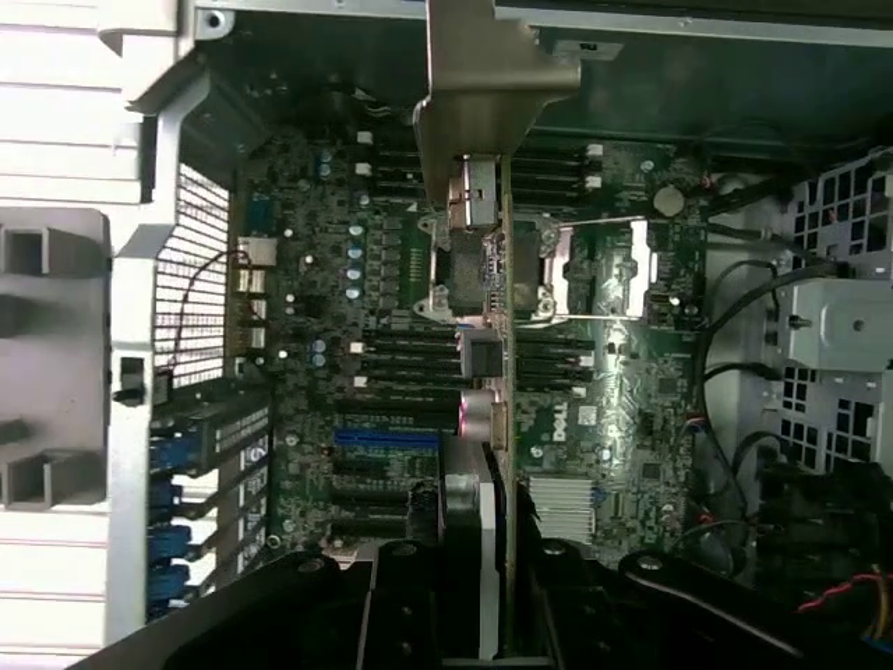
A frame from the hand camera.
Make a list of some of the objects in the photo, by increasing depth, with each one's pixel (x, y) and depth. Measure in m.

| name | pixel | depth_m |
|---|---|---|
| gray plastic panel | [828, 418] | 0.333 |
| gray plastic panel | [55, 274] | 0.344 |
| black cable | [752, 440] | 0.352 |
| green motherboard | [366, 306] | 0.366 |
| black cable | [717, 229] | 0.373 |
| black cable | [761, 370] | 0.378 |

